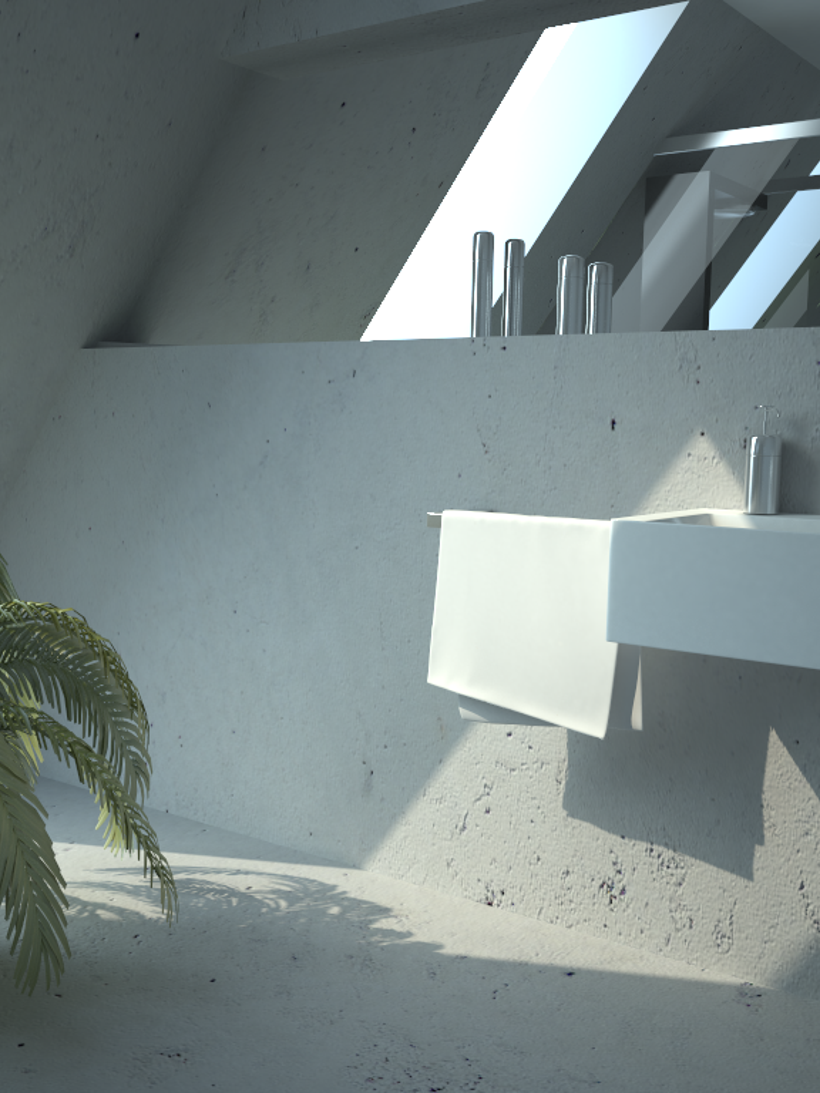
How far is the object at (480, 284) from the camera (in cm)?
271.3
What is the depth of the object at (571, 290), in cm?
258.7
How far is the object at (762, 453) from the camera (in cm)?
226.9
